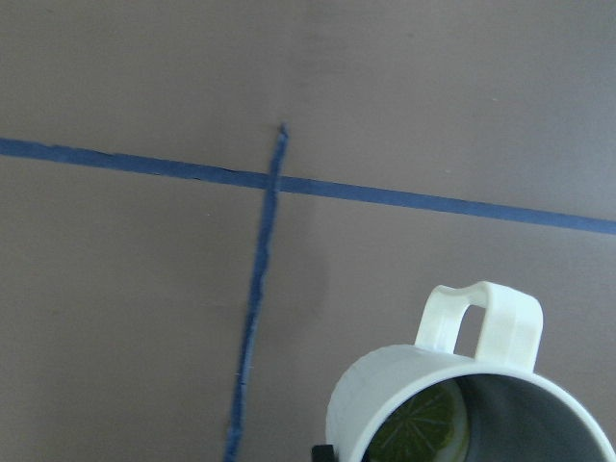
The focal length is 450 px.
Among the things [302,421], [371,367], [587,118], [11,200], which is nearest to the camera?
[371,367]

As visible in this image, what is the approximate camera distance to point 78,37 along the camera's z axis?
10.25 inches

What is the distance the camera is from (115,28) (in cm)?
26.4

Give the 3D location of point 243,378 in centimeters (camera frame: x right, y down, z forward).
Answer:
(-4.3, 9.7, 29.8)

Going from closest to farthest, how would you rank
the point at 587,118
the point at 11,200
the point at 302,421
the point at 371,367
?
the point at 371,367
the point at 11,200
the point at 302,421
the point at 587,118

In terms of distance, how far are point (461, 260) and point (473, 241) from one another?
0.053 ft

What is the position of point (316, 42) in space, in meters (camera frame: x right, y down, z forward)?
(0.005, -0.123, 0.288)

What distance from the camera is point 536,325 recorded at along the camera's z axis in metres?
0.196

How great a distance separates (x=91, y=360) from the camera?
0.277 metres

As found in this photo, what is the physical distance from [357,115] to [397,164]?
4.3 centimetres

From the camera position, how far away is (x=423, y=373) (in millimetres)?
168

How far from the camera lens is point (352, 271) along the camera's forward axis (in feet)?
1.008

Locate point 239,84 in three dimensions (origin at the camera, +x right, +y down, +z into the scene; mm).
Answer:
(-43, -94, 281)

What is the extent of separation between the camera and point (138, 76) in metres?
0.269

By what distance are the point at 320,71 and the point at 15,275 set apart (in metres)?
0.224

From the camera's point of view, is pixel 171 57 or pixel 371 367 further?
pixel 171 57

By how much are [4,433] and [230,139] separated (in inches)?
8.96

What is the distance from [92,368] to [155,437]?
61 millimetres

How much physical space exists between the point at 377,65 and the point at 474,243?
0.469ft

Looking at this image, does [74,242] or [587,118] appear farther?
[587,118]

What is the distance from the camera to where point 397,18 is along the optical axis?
29.8 centimetres

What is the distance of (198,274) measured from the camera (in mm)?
286
